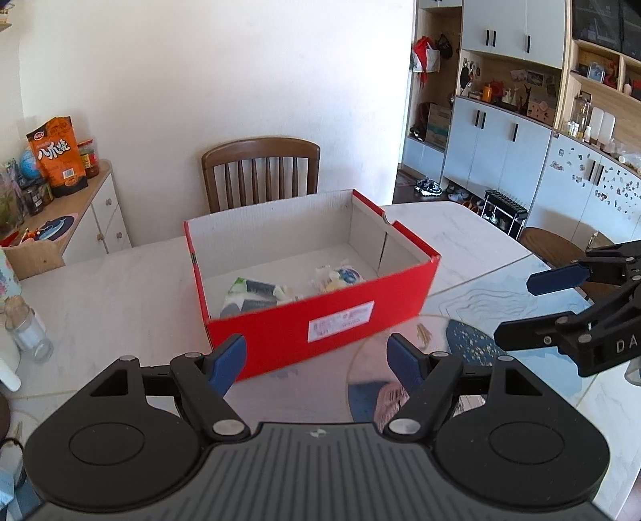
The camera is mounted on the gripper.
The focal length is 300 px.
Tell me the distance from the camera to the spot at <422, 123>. It's roughly 267.1 cm from the lens.
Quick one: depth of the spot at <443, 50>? It's about 226.0 cm away.
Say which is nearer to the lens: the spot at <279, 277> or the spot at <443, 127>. The spot at <279, 277> is closer to the camera.
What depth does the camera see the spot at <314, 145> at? It's 107.7 cm away.
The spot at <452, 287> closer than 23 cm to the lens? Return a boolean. False
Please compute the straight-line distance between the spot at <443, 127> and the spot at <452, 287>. Roughly 256.1 cm in a straight line.
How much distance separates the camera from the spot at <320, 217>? The depth is 49.5 cm.
